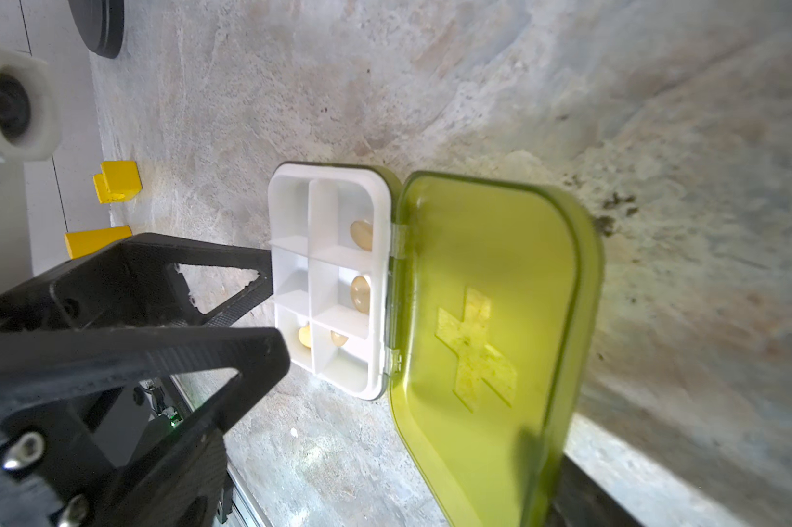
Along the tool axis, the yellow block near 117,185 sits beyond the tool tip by 26.4 centimetres.
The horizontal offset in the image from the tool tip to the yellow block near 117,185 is 25.7 centimetres to the left.
